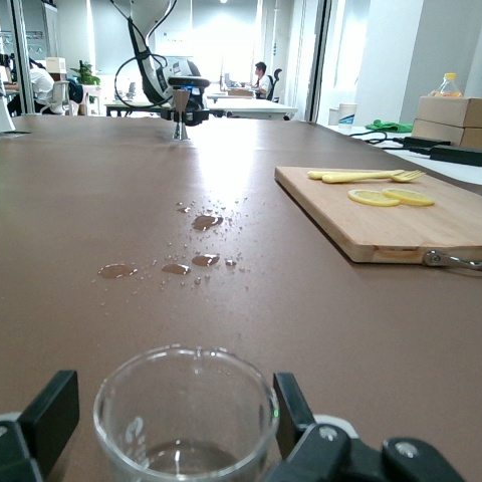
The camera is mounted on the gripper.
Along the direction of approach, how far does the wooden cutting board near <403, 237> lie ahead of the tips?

Close to 0.184 meters.

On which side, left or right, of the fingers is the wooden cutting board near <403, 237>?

Right!

